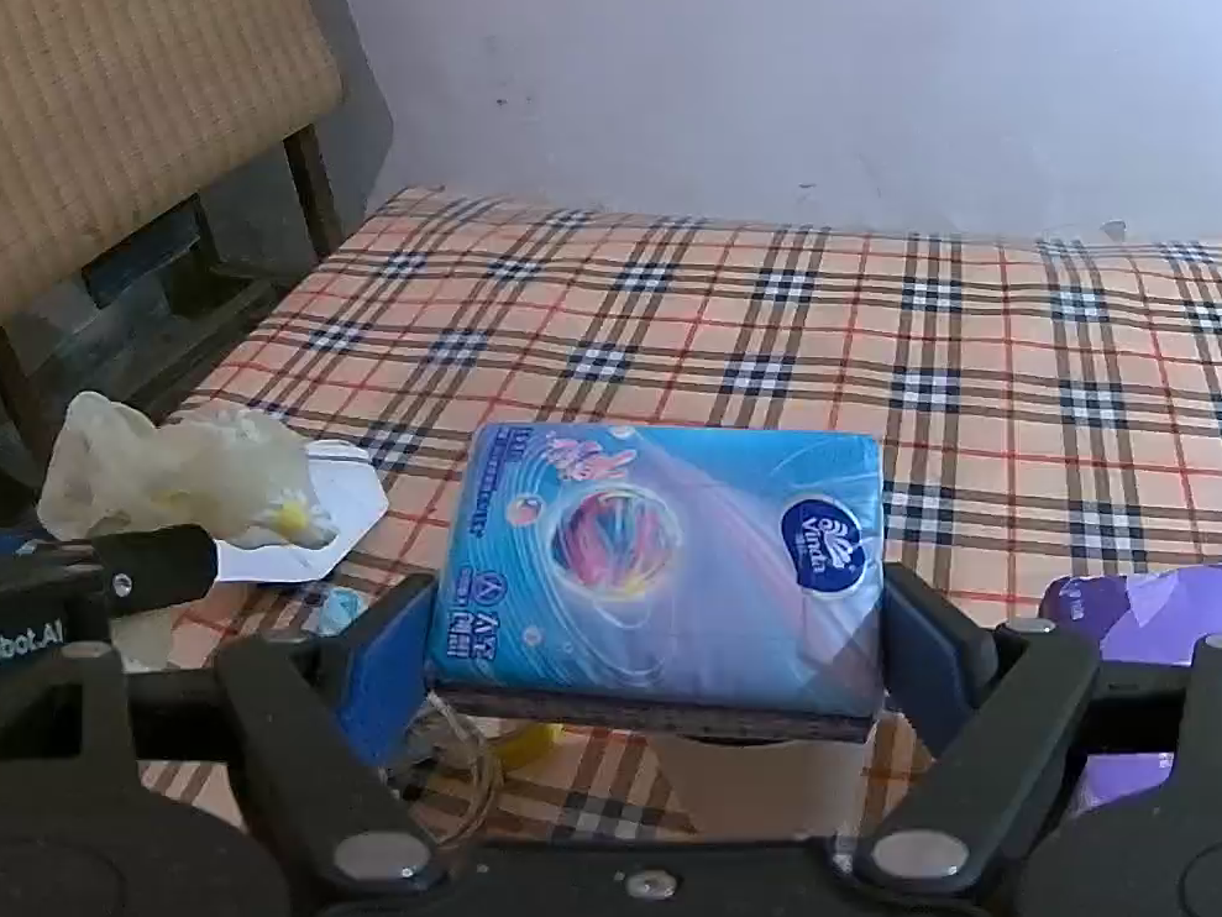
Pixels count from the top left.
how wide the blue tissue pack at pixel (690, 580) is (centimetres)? Just about 6.3 cm.
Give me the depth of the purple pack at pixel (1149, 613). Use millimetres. I'd say 275 mm.
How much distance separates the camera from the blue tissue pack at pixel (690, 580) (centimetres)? Maybe 12.6 cm.
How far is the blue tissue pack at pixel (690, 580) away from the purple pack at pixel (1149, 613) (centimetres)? I'd say 22.9 cm.
